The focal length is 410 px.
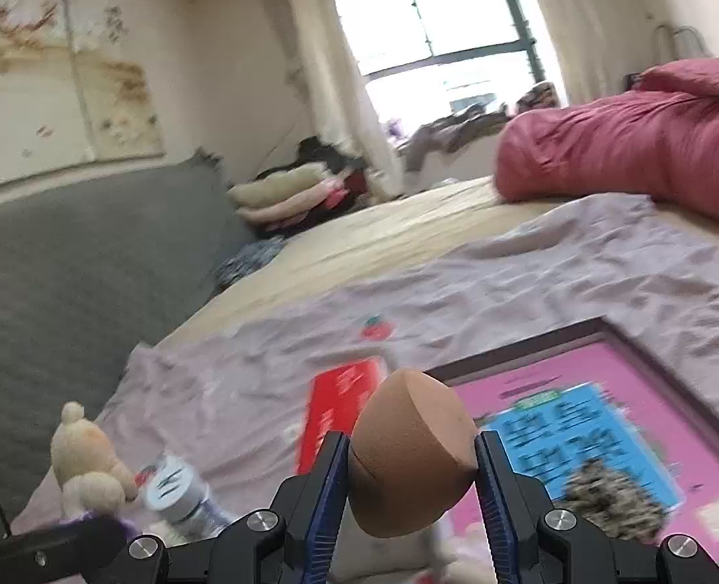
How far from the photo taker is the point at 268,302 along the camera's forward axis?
1026mm

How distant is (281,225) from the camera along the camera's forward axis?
2081 millimetres

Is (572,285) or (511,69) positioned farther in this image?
(511,69)

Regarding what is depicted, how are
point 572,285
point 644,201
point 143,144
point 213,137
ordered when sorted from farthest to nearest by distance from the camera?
point 213,137 > point 143,144 > point 644,201 > point 572,285

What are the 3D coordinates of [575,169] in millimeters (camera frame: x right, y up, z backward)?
(556, 338, -945)

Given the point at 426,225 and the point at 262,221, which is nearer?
the point at 426,225

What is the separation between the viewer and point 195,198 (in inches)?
66.31

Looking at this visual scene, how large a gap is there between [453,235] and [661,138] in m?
0.57

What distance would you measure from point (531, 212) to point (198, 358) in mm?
877

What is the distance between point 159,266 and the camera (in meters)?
1.26

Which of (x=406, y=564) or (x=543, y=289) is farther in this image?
(x=543, y=289)

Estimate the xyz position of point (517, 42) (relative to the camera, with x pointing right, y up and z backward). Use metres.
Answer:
(1.370, 2.400, -3.135)

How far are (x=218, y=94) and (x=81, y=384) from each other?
266.3 centimetres

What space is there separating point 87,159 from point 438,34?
3144 mm

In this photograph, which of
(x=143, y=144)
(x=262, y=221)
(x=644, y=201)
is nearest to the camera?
(x=644, y=201)

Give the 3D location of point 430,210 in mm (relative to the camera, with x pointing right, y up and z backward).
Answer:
(248, 296, -1446)

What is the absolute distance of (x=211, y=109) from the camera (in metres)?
2.61

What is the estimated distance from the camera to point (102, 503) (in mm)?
122

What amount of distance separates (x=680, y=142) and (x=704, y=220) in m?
0.17

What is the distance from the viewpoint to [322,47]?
2.58 meters

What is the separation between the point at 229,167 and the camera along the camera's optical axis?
2617mm

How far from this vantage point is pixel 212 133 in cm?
252.2

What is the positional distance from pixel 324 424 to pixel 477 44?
3.90m
